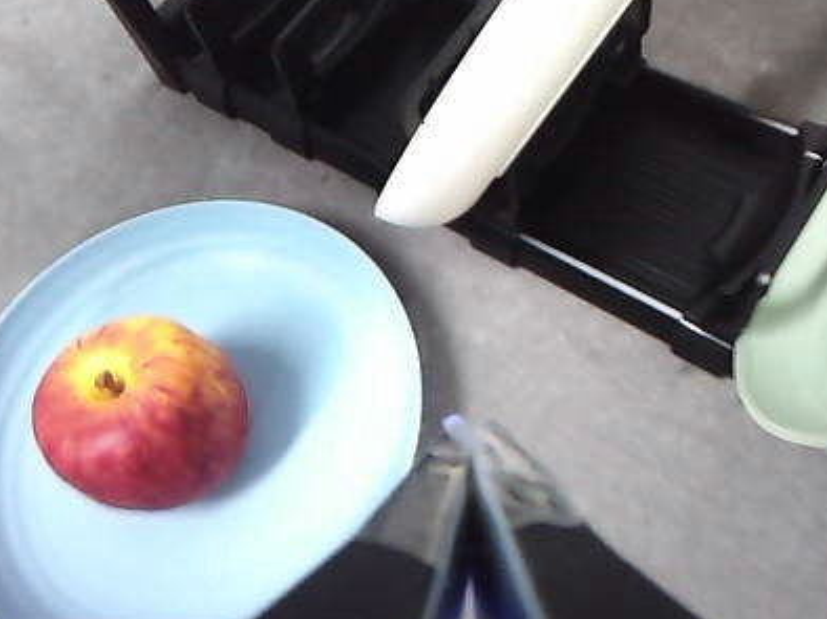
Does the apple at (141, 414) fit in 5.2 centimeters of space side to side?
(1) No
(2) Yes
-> (1)
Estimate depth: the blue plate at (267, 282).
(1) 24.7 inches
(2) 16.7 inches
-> (2)
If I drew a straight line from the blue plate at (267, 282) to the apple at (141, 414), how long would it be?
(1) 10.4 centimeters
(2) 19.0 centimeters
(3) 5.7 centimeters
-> (1)
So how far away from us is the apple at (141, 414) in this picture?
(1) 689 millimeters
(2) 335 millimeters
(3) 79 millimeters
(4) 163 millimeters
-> (2)
